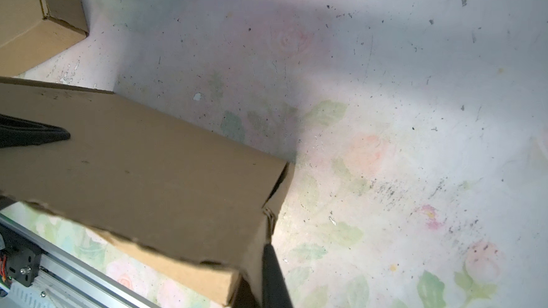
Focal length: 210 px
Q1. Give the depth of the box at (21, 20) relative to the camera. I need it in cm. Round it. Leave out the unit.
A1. 28

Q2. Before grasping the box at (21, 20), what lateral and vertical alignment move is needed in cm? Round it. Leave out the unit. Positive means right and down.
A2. (-31, -9)

